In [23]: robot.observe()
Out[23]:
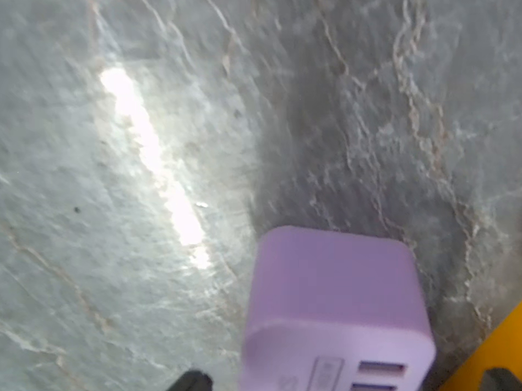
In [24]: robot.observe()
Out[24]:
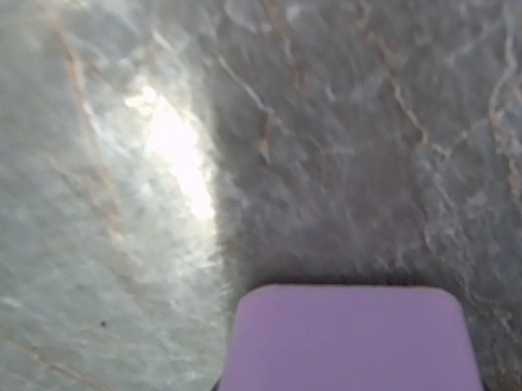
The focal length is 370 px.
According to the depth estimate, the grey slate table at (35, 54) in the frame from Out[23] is 91 mm from the camera.
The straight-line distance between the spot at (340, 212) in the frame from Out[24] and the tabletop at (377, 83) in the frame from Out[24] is 25 mm.
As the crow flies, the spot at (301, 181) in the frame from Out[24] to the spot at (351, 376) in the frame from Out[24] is 34 mm.
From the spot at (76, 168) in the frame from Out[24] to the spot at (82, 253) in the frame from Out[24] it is 20 mm.
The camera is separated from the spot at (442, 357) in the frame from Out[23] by 139 mm.
